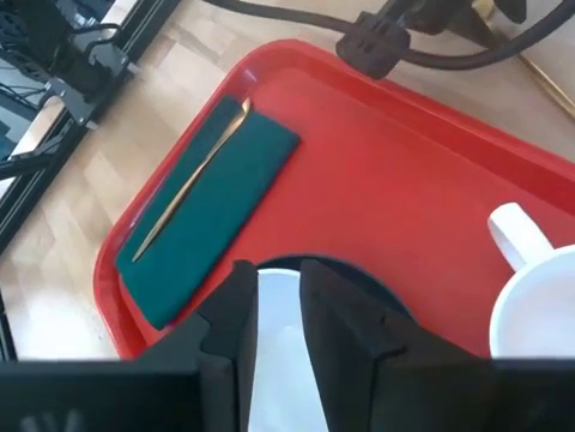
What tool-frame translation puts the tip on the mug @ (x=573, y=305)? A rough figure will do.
right 5 inches / down 2 inches / forward 2 inches
